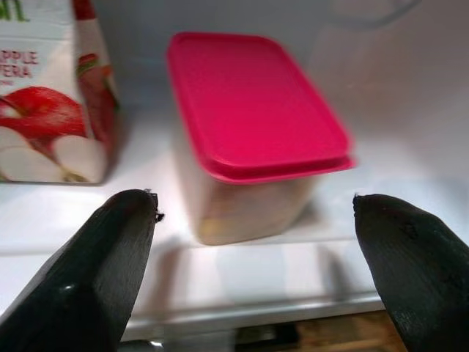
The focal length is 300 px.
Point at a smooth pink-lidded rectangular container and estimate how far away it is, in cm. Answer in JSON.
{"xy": [262, 131], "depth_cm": 11.6}
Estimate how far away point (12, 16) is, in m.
0.108
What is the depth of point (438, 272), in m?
0.062
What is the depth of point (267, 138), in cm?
11.3
